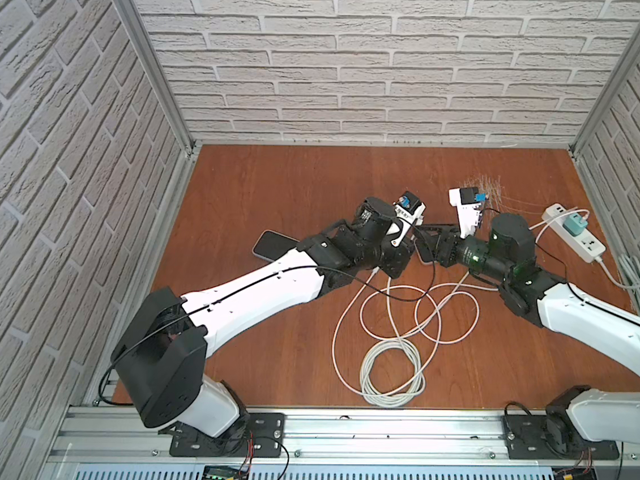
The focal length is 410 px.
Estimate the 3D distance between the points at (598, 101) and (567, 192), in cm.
26.4
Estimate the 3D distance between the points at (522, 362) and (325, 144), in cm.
78.3
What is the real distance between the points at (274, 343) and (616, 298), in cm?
77.4
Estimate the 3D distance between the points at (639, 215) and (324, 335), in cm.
80.8
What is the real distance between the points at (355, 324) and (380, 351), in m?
0.08
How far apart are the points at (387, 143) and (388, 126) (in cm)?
6.7
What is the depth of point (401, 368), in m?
0.84
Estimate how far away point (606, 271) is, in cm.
96.6
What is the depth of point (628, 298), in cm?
93.8
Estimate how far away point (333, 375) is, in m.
0.82
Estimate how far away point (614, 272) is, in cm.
97.7
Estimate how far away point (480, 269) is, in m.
0.71
